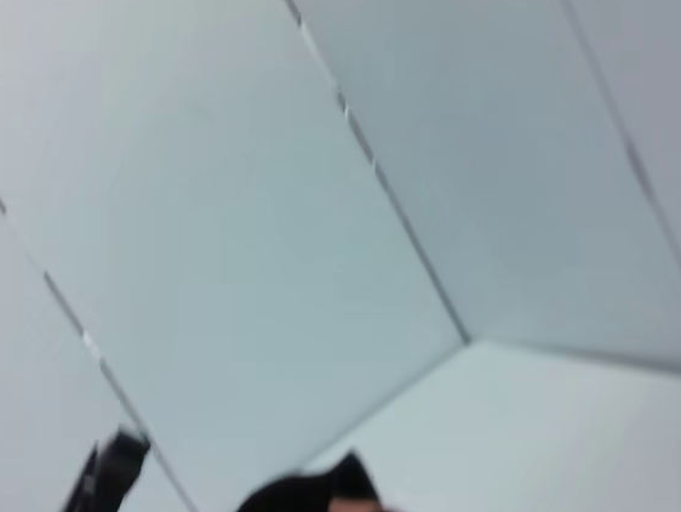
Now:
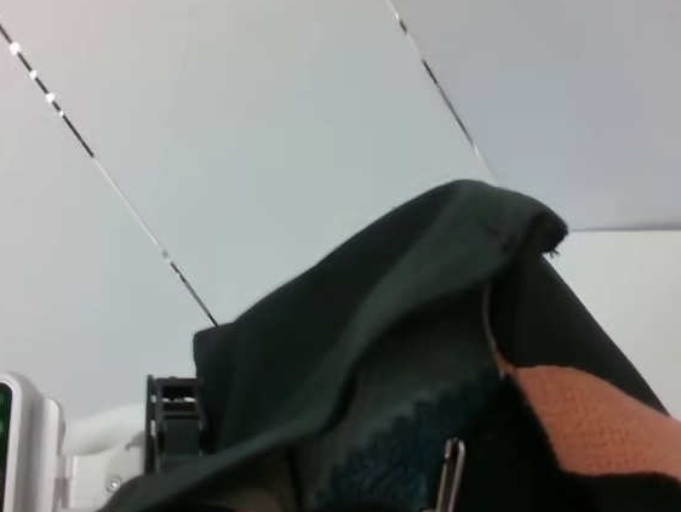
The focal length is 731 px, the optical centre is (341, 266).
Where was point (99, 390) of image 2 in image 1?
[9, 490]
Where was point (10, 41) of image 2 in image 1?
out of view
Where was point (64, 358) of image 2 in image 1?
out of view
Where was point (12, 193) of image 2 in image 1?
out of view
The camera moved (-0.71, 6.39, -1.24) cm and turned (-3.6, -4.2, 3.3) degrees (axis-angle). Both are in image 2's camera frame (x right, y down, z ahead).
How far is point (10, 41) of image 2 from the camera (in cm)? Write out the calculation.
Same point in image 1: out of view, so can't triangulate
Depth ≈ 79.6 cm
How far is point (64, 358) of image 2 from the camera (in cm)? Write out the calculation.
Same point in image 1: out of view, so can't triangulate
Depth ≈ 82.2 cm
